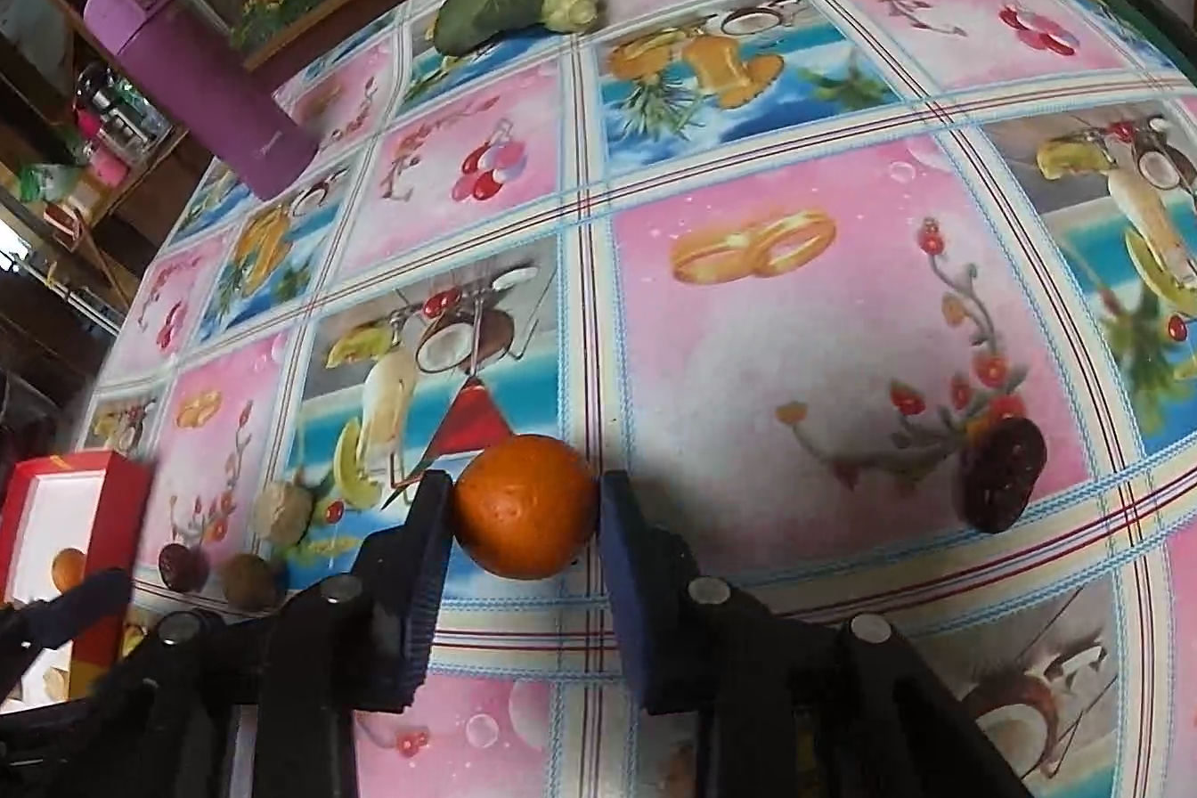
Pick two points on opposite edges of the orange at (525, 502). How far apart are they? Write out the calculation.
Real span ~ 3.2 cm
Edges: (523, 580), (527, 434)
Span in pixels = sqrt((527 - 523)**2 + (580 - 434)**2) = 146 px
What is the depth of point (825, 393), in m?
0.13
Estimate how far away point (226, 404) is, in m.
0.26
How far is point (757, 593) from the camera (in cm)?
11.0
